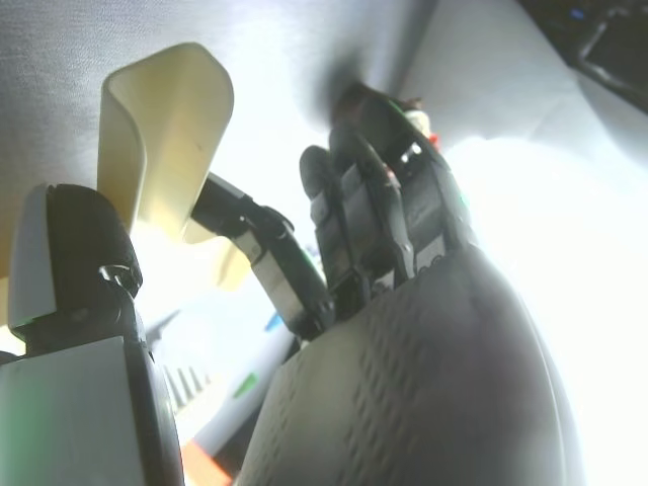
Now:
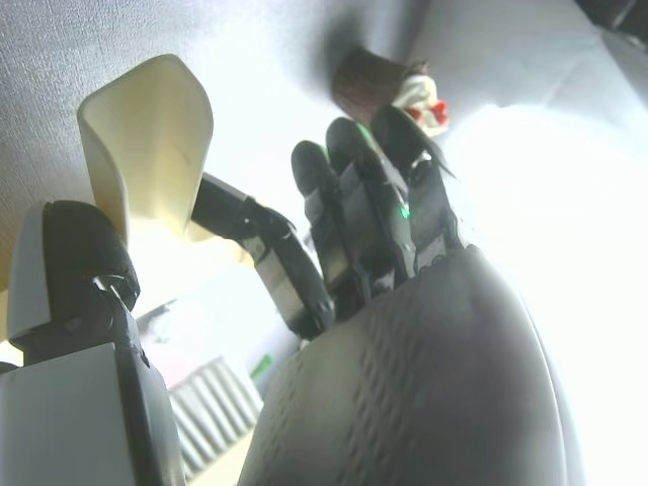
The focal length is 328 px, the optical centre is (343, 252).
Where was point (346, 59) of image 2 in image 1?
[346, 93]
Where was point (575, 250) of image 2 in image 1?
[556, 270]
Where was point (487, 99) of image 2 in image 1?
[474, 131]
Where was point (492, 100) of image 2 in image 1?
[478, 132]
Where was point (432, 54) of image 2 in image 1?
[425, 90]
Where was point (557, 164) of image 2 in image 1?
[538, 191]
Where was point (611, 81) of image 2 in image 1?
[585, 119]
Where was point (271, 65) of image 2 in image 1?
[280, 99]
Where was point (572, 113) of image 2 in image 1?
[551, 146]
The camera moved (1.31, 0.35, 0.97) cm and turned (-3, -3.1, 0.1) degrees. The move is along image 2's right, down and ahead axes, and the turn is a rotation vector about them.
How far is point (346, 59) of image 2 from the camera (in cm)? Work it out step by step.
In image 1: (346, 93)
Lens distortion: small
Without the rotation = (346, 93) rotated by (3, 3.1, -0.1) degrees = (364, 71)
Disparity in x = 364 - 346 = 18 px
Pixels from centre = 364 - 343 = 21 px
Depth = (focal length × move right - pixels from centre × move ahead) / disparity = (328 × 1.31 - 21 × 0.97) / 18 = (429.68 - 20.37) / 18 = 409.31 / 18 = 22.7 cm
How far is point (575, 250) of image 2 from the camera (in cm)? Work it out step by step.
In image 1: (556, 270)
Lens distortion: small
Without the rotation = (556, 270) rotated by (3, 3.1, -0.1) degrees = (582, 253)
Disparity in x = 582 - 575 = 7 px, too small to triangulate
Estimated depth ≈ 33.6 cm
